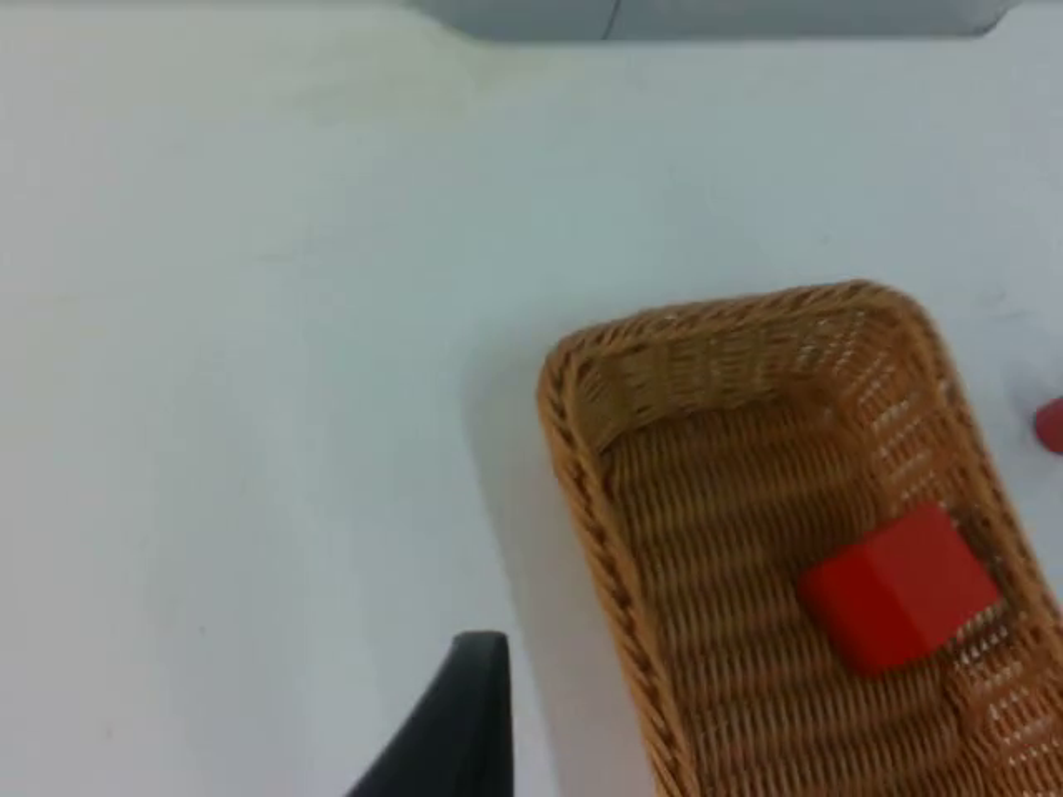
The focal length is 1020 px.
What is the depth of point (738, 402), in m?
0.515
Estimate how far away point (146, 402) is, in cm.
45.4
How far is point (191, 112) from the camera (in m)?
0.534
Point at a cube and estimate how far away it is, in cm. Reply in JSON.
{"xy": [897, 585], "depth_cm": 42.3}
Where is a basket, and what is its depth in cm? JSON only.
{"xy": [582, 432], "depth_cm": 45.4}
